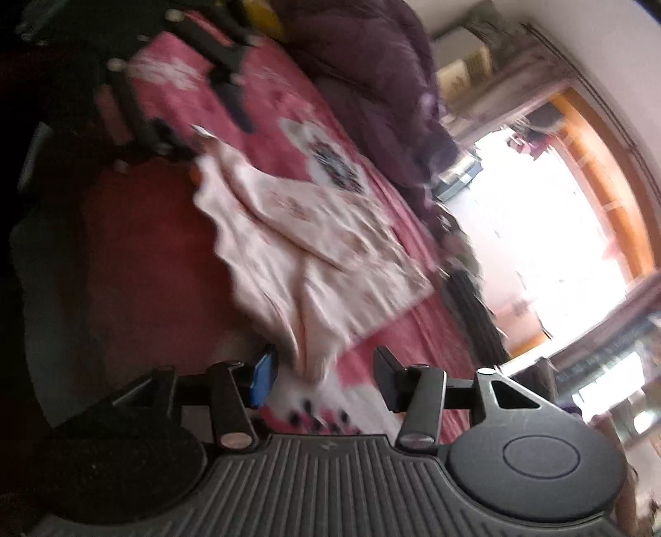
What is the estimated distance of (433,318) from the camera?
0.43m

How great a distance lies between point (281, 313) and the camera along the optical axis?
0.536ft

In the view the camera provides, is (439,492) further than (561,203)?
No

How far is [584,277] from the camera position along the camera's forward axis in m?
2.62

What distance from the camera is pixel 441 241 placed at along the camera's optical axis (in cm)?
102.6

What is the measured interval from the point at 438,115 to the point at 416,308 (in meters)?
0.91

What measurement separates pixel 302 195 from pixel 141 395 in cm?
25.4

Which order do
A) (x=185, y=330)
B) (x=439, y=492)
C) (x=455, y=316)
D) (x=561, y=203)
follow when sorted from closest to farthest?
(x=439, y=492), (x=185, y=330), (x=455, y=316), (x=561, y=203)

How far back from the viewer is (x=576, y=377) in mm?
1525

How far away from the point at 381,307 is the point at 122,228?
0.23m

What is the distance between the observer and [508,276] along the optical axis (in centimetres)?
313.4

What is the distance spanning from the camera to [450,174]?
8.719 feet

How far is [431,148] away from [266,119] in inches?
26.82

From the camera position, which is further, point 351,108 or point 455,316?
point 351,108

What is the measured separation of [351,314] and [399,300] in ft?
0.34

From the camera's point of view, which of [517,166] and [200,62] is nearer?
[200,62]

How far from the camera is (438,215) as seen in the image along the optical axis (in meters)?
1.00

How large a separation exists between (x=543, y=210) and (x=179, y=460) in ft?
12.71

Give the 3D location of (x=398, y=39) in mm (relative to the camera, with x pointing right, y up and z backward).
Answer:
(218, 752, -729)

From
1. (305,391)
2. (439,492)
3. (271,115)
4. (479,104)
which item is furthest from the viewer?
(479,104)

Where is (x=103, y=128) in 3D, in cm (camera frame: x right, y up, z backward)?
(-11.7, 7.8, -11.3)

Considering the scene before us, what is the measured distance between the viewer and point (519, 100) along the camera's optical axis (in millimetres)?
1737

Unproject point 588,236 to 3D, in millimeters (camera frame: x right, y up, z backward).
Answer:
(3012, 481, -2595)
